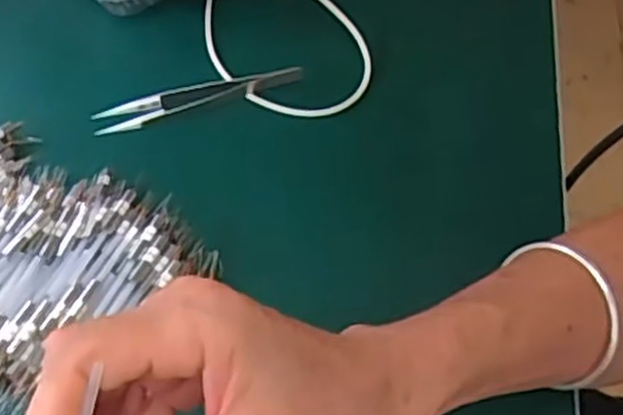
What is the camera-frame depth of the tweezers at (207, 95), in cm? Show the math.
Edge pixels: (95, 130), (299, 67)
Actual size across the view ~ 12.6 cm
Apparent size = sqrt((299 - 95)**2 + (130 - 67)**2) = 214 px
Focal length ~ 760 px
Distance = focal length * actual size / apparent size = 760 * 12.6 / 214 = 44.7 cm
